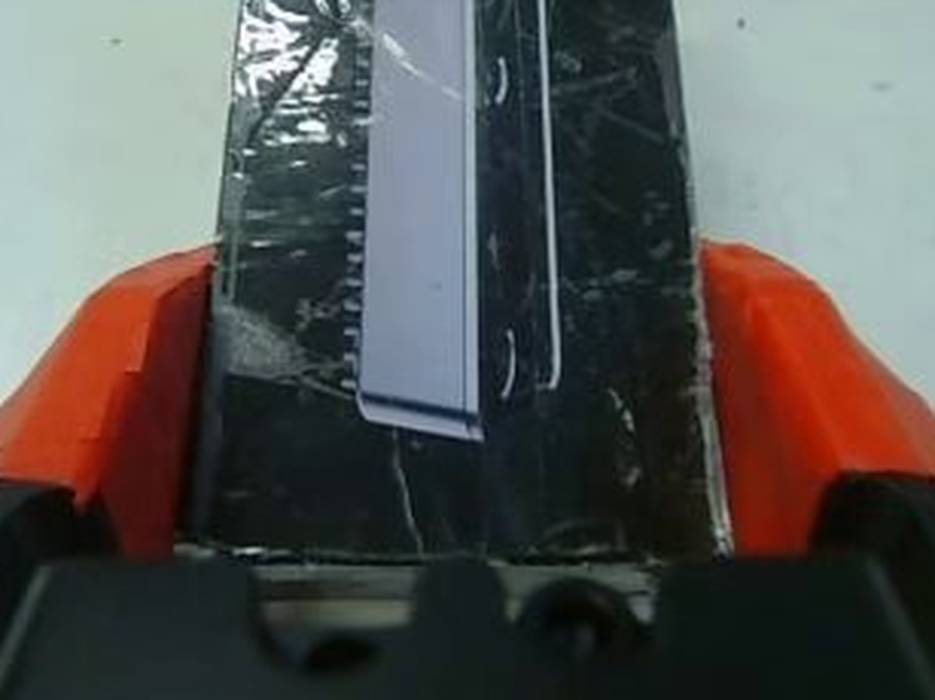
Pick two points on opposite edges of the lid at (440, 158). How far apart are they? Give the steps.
Actual span ≈ 5.8 cm
Edges: (225, 154), (685, 163)
Apparent span = √((685 − 225)² + (163 − 154)²) = 460 px
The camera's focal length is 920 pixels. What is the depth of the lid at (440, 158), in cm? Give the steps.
Distance from the camera = focal length × actual span / apparent span = 920 × 5.8 / 460 = 11.6 cm
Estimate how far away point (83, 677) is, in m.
0.053
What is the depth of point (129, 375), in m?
0.089
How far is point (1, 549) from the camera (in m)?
0.072
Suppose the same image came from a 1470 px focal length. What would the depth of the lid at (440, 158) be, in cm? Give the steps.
Distance from the camera = focal length × actual span / apparent span = 1470 × 5.8 / 460 = 18.5 cm
